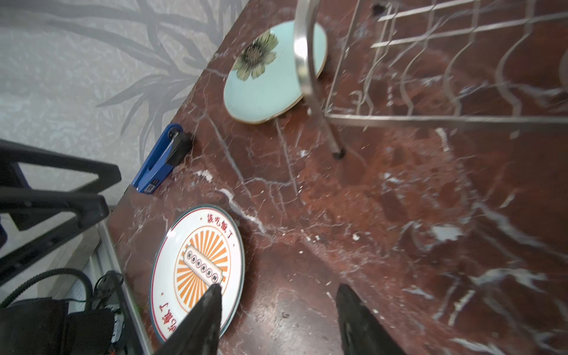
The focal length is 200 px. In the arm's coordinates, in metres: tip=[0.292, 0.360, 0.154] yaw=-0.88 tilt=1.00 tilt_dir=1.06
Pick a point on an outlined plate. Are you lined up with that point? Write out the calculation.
Outlined plate: pixel (200, 258)
Going straight down, the gripper lands at: (340, 284)
Offset right in the image: about -0.204 m
Offset up in the image: about 0.034 m
Image right, in the arm's axes = (cos(yaw), sin(yaw)) = (cos(-0.88), sin(-0.88)) = (0.637, -0.771)
Image up, in the arm's axes = (-sin(yaw), cos(yaw)) = (0.771, 0.637)
Move = offset right * image right + offset up * image up = -0.204 * (0.637, -0.771) + 0.034 * (0.771, 0.637) = (-0.104, 0.179) m
Goal = tip + move = (0.292, 0.360) + (-0.104, 0.179) = (0.188, 0.539) m
Distance to move = sqrt((-0.104)^2 + 0.179^2) = 0.207 m
Lined up (within 0.02 m)? 0.207 >= 0.02, so no
